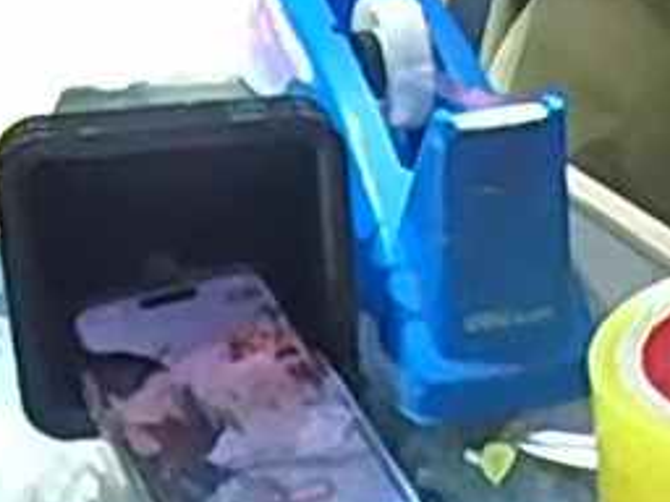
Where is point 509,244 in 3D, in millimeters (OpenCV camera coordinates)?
(55, -2, 527)

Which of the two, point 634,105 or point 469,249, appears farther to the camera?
point 634,105

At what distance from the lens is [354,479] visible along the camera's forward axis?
1.593 feet

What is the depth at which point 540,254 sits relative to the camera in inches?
20.94

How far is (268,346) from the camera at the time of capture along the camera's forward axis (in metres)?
0.536

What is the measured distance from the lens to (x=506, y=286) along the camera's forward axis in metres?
0.531

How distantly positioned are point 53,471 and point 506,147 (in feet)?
0.654

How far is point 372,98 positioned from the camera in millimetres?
596

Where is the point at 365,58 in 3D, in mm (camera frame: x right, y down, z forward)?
(11, -68, 599)

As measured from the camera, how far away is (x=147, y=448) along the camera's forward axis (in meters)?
0.500

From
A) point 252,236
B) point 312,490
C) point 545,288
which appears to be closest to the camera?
point 312,490

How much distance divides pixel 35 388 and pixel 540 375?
6.29 inches

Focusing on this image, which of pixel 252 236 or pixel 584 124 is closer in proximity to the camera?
pixel 252 236

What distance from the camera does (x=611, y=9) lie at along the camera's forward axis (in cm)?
82.6

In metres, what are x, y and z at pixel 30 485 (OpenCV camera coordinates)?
(-0.106, 0.081, 0.583)

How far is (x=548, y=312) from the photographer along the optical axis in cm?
53.8

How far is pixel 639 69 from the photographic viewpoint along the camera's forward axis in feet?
2.653

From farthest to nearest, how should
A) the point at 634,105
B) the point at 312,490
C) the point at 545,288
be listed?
the point at 634,105, the point at 545,288, the point at 312,490

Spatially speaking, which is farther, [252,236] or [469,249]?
[252,236]

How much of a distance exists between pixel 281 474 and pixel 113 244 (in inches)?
6.17

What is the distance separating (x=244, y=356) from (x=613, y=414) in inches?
5.40

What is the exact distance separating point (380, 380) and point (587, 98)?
0.313 meters

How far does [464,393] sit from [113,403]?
111 millimetres
